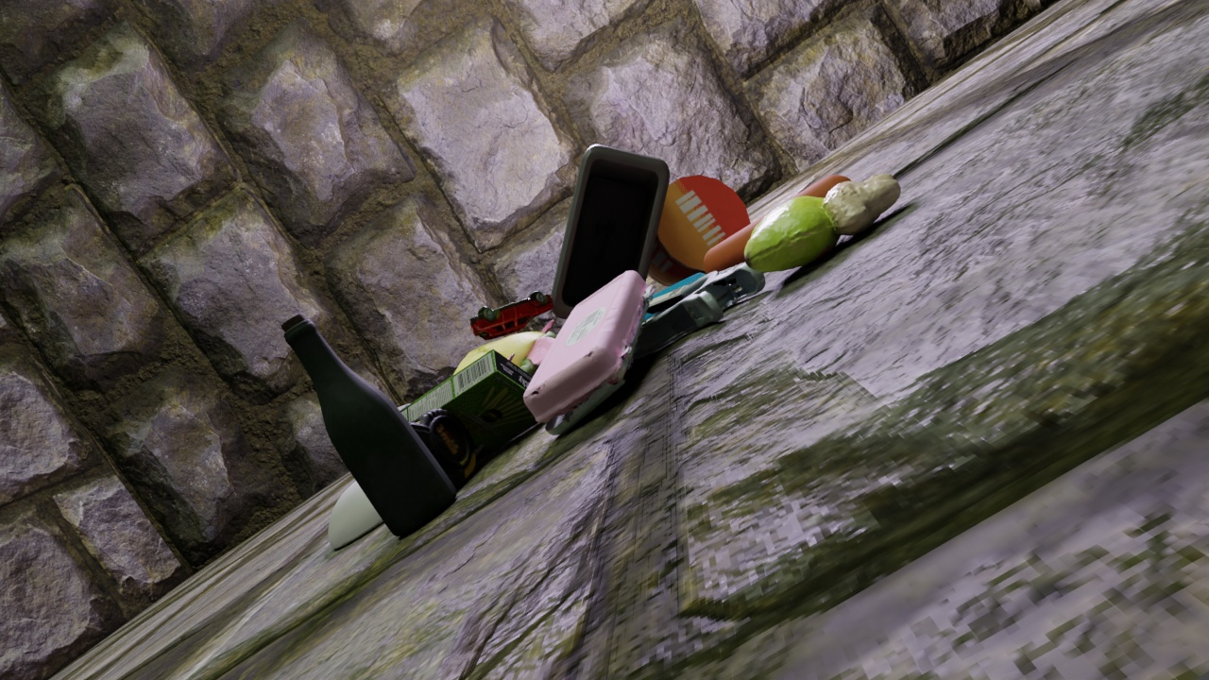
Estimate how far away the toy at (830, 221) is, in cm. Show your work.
Opposite edges: (746, 263), (892, 175)
Actual span ≈ 12.1 cm
Apparent span = √((892 − 746)² + (263 − 175)²) = 170 px
Focal length ≈ 870 px
Distance from the camera = focal length × actual span / apparent span = 870 × 12.1 / 170 = 61.9 cm
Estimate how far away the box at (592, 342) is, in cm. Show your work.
Opposite edges: (639, 275), (547, 431)
Actual span ≈ 14.0 cm
Apparent span = √((639 − 547)² + (431 − 275)²) = 181 px
Distance from the camera = focal length × actual span / apparent span = 870 × 14.0 / 181 = 67.3 cm
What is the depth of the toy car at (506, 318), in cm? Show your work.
Opposite edges: (470, 327), (552, 304)
Actual span ≈ 9.0 cm
Apparent span = √((552 − 470)² + (327 − 304)²) = 85 px
Distance from the camera = focal length × actual span / apparent span = 870 × 9.0 / 85 = 92.1 cm
